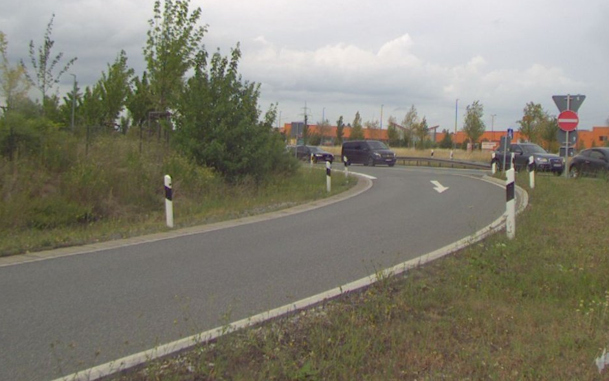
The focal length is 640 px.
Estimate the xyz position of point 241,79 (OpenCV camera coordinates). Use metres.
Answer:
(-2.41, -4.08, 24.27)

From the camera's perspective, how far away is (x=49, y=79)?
3109 centimetres

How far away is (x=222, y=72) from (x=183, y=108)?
6.68 ft

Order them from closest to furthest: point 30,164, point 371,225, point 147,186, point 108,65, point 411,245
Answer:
point 411,245
point 371,225
point 30,164
point 147,186
point 108,65

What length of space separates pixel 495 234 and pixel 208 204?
9394mm

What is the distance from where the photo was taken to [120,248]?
978 cm

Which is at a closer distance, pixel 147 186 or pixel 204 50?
pixel 147 186

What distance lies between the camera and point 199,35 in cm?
2356

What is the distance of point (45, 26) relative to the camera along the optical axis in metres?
30.9

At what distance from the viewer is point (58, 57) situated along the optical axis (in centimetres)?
3102

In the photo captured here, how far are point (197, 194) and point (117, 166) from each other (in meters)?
2.46

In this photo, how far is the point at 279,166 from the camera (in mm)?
25175

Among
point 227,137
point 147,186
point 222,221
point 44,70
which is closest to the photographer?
point 222,221

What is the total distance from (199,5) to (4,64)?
828 centimetres

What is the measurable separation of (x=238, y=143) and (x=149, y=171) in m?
5.27

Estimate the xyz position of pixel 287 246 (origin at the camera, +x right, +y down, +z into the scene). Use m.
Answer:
(-0.27, 0.79, 9.55)

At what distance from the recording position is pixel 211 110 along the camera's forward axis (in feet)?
73.3

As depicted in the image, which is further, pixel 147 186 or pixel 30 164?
pixel 147 186

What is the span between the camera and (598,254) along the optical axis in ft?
27.5

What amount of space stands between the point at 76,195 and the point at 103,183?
116 centimetres

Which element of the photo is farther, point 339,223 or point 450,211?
point 450,211

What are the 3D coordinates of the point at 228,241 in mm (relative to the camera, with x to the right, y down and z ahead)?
(-1211, 776, 10293)

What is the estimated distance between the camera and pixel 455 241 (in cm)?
948
